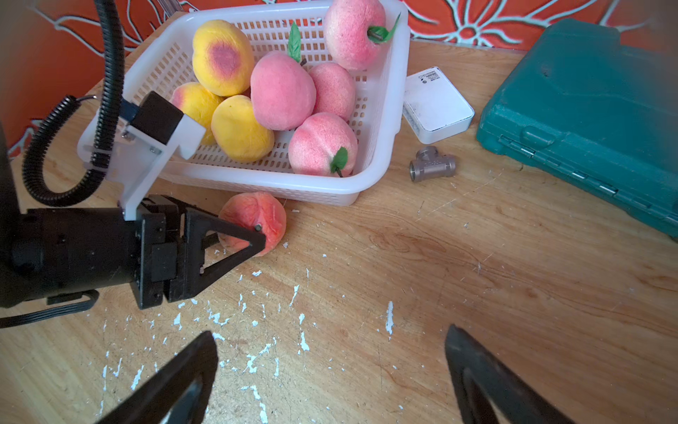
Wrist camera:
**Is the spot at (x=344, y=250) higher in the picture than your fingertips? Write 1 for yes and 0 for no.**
1.

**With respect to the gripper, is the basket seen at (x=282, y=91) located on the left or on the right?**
Hmm, left.

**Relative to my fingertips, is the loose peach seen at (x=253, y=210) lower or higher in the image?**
The loose peach seen at (x=253, y=210) is higher in the image.

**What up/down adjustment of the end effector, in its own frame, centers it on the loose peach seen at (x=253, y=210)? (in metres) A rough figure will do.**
The gripper's vertical error to the loose peach seen at (x=253, y=210), expressed in its own frame, is 0.02 meters down.

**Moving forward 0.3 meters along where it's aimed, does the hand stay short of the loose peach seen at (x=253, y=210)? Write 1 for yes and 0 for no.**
0

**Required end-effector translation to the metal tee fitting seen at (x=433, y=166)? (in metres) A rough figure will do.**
You'd move 0.12 meters to the right, 0.00 meters up and 0.21 meters forward.

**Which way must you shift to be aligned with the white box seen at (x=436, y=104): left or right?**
Hmm, right.

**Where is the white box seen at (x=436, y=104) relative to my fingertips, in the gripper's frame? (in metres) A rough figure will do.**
In the end effector's own frame, reaching the white box seen at (x=436, y=104) takes a move of 0.14 meters to the right, 0.06 meters up and 0.28 meters forward.

